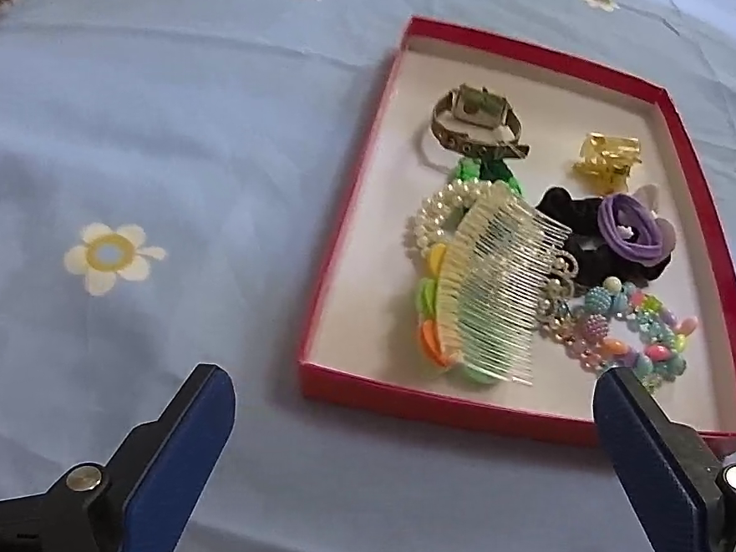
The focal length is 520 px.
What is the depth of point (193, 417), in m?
0.09
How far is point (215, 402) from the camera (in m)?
0.10
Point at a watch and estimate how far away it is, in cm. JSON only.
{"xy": [472, 108], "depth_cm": 31.9}
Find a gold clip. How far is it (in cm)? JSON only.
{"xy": [606, 161], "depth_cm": 30.2}
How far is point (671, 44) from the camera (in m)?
0.47
